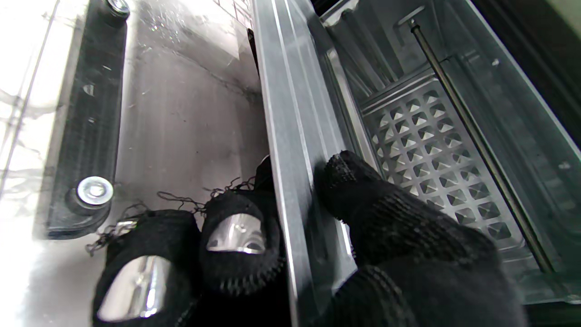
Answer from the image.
Along the viewing direction, how far away is the point at <234, 142> (inches)? Answer: The z-distance from the camera to the point at <234, 142> is 7.9 inches.
Find the distance between the perforated floor plate seen at <435, 150> and the camera. Report lengths in inches. Answer: The distance between the lens and the perforated floor plate seen at <435, 150> is 11.6 inches.
From where this photo was taken, how far away is the point at <36, 93> (inches)? Answer: The point at <36, 93> is at a depth of 4.3 inches.
From this vantage point, how far off is the point at <549, 19> (inches)? Answer: Seen from the camera, the point at <549, 19> lies at a depth of 4.3 inches.
How long would a straight line from the point at <234, 142> to the perforated floor plate seen at <435, 150> be (inches)? Answer: As the crow flies, the point at <234, 142> to the perforated floor plate seen at <435, 150> is 9.4 inches.
